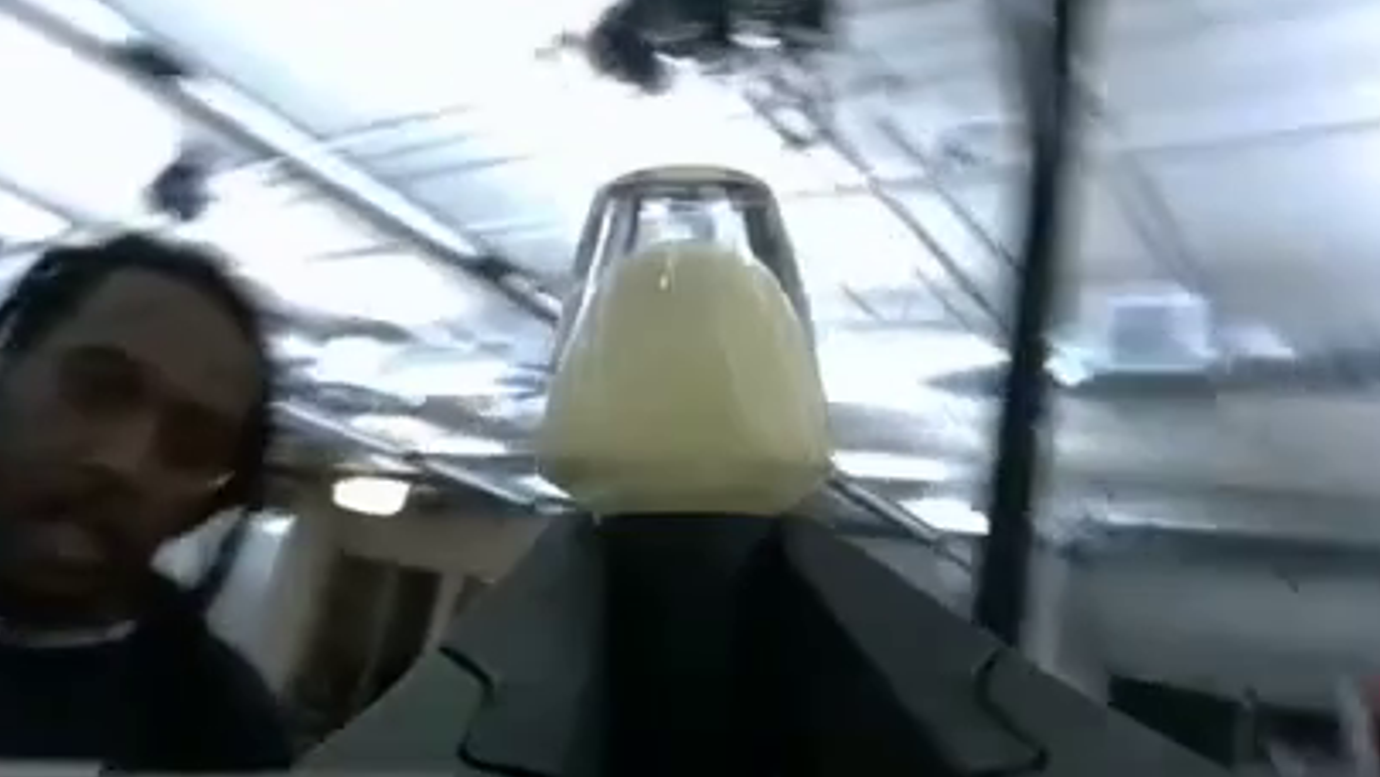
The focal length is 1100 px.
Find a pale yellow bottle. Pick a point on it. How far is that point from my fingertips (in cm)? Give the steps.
Where the fingertips would meet: pixel (674, 553), depth ≈ 10.9 cm
Pale yellow bottle: pixel (686, 400), depth ≈ 9.1 cm
Ahead = object depth - fingertip depth = 9.1 - 10.9 = -1.8 cm
Right of the fingertips ≈ -0.1 cm
Down from the fingertips ≈ -1.6 cm
Total distance = √(ahead² + right² + down²) = √((-1.8)² + (-0.1)² + (-1.6)²) = 2.4 cm
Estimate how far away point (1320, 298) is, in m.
2.63
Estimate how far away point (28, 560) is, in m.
0.55
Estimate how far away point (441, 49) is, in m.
2.44
